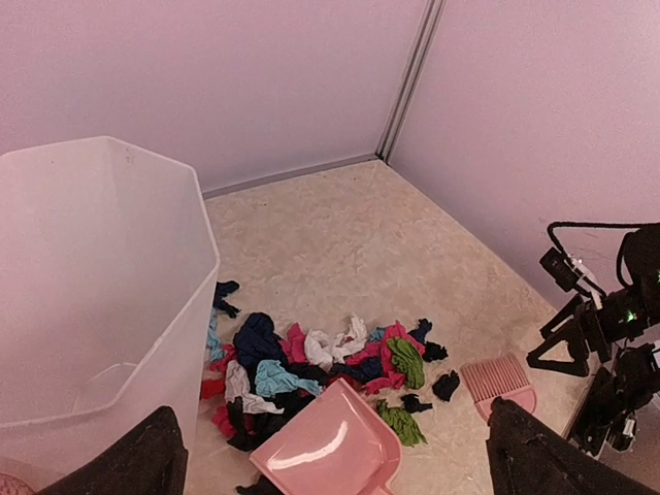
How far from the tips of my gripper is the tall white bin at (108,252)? roughly 0.275 metres
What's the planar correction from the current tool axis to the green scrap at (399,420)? 0.085 metres right, then 0.286 metres down
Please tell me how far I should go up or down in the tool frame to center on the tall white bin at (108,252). 0.039 metres down
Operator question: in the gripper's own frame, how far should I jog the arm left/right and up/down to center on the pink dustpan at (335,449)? 0.005 metres right, then 0.275 metres down
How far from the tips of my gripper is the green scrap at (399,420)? roughly 0.368 metres
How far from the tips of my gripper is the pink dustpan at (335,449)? roughly 0.322 metres
